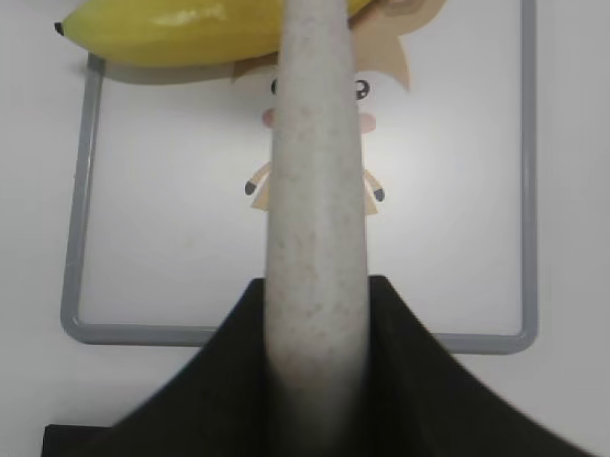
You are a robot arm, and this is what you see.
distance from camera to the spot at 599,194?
25.9 centimetres or so.
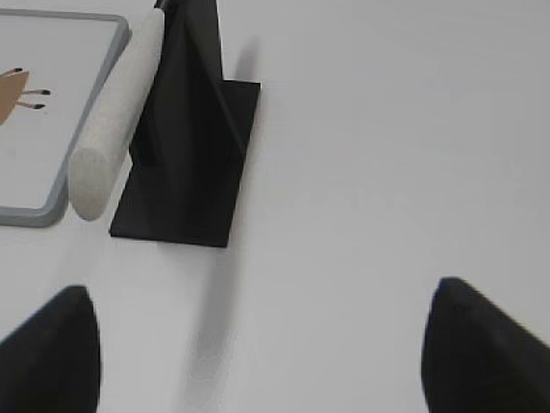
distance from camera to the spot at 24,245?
41.4 centimetres or so.
